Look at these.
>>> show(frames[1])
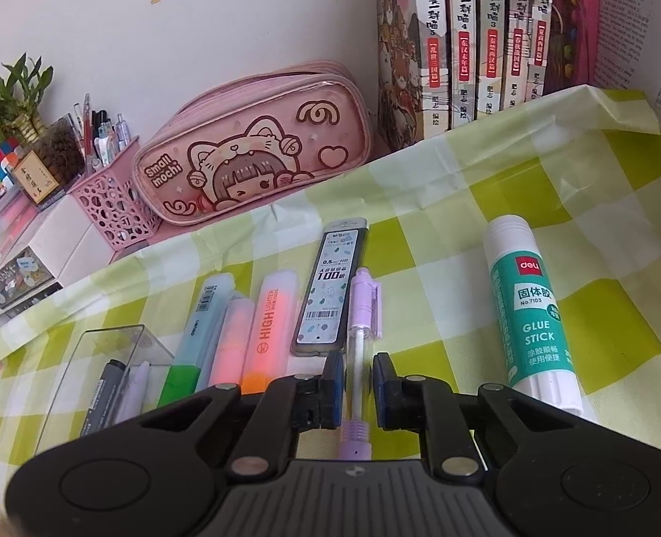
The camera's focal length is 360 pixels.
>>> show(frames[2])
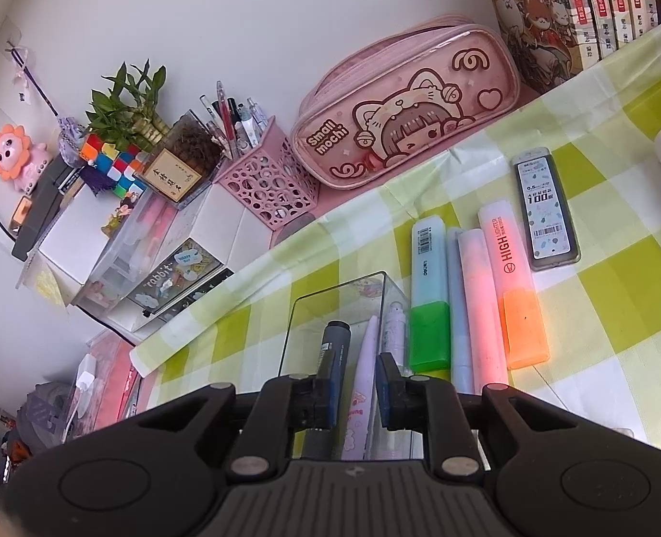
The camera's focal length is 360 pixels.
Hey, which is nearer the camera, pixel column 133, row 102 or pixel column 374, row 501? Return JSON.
{"answer": "pixel column 374, row 501"}

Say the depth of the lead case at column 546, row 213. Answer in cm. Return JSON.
{"answer_cm": 19.6}

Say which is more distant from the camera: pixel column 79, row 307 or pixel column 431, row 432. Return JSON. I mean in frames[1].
{"answer": "pixel column 79, row 307"}

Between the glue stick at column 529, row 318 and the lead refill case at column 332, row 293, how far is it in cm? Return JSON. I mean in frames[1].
{"answer_cm": 11.4}

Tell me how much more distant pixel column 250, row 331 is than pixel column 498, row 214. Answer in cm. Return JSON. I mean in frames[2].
{"answer_cm": 12.7}

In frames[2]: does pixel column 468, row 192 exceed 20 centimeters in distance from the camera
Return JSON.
{"answer": true}

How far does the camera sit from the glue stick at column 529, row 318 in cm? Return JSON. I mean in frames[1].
{"answer_cm": 13.2}

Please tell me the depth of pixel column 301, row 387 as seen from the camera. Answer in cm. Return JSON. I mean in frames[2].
{"answer_cm": 9.5}

